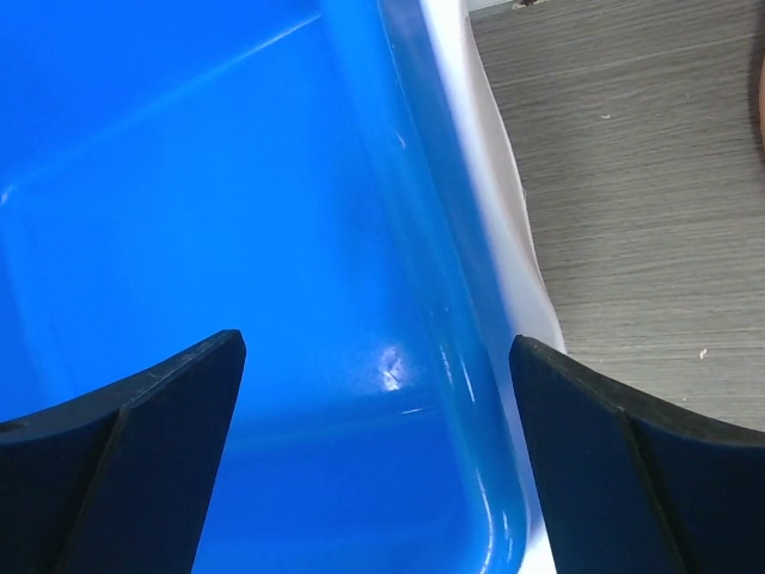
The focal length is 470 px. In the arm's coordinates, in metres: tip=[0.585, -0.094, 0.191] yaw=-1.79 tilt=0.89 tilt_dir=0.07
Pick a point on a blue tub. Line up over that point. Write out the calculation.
Blue tub: pixel (219, 164)
Where the gripper would land: (448, 310)
Offset right in the picture ≈ -0.147 m
Offset up in the picture ≈ 0.089 m
Picture right, in the arm's axes = (cos(yaw), sin(yaw)) = (cos(-1.79), sin(-1.79)) = (-0.217, -0.976)
Picture up, in the arm's axes = (-sin(yaw), cos(yaw)) = (0.976, -0.217)
Move = offset right × picture right + offset up × picture up = -0.147 × (-0.217, -0.976) + 0.089 × (0.976, -0.217) = (0.119, 0.124) m
New position = tip + move = (0.585, -0.094) + (0.119, 0.124) = (0.704, 0.030) m
Distance to move = √(0.119² + 0.124²) = 0.172 m
Lined up before the move (within 0.02 m)? 0.172 ≥ 0.02, so no
